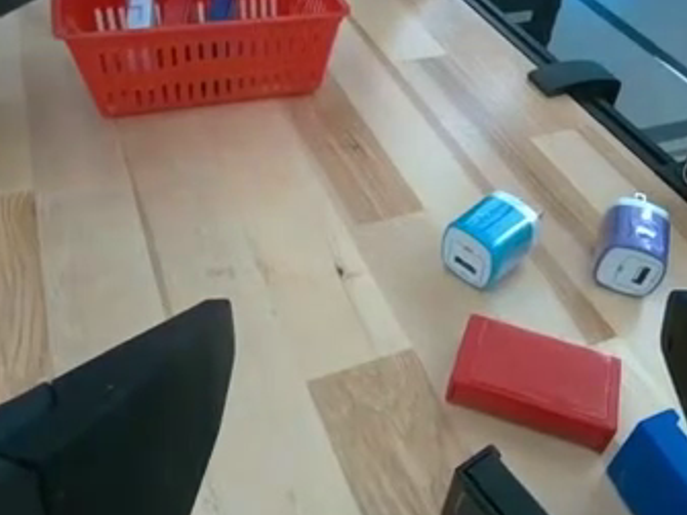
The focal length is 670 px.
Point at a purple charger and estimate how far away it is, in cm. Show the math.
Position in the image: (634, 245)
Opposite edges: (622, 294), (647, 201)
Size in the image = √((647 - 622)² + (294 - 201)²) = 96 px
True size ≈ 4.5 cm
Distance from the camera = focal length · true size / size in the image = 670 · 4.5 / 96 = 31.4 cm
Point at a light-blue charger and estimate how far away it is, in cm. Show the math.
Position in the image: (489, 239)
Opposite edges: (453, 274), (524, 203)
Size in the image = √((524 - 453)² + (274 - 203)²) = 100 px
True size ≈ 4.5 cm
Distance from the camera = focal length · true size / size in the image = 670 · 4.5 / 100 = 30.1 cm
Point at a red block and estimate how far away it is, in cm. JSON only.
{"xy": [534, 382], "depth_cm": 24.8}
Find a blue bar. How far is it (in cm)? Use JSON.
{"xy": [679, 485], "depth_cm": 20.8}
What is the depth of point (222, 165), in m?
0.349
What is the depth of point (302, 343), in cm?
27.0
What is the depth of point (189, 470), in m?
0.089
